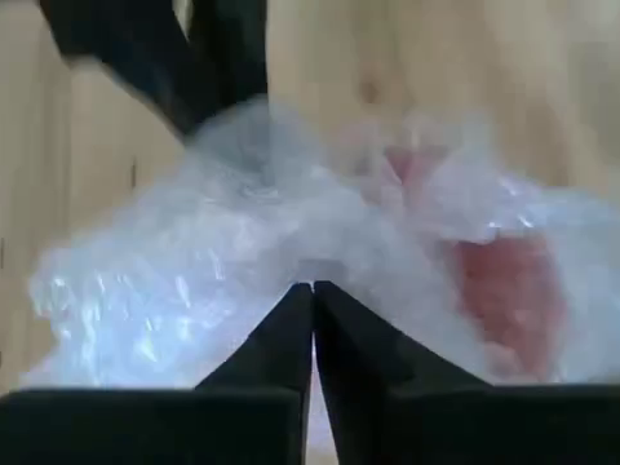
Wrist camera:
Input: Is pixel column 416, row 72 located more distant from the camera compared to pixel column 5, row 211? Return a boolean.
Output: True
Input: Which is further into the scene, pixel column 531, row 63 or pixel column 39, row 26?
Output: Pixel column 531, row 63, by depth.
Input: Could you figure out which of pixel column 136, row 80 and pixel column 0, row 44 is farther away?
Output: Pixel column 0, row 44 is the farther one.
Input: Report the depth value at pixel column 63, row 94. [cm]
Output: Pixel column 63, row 94 sits about 24.3 cm away.
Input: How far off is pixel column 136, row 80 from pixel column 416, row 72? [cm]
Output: Roughly 24.3 cm.
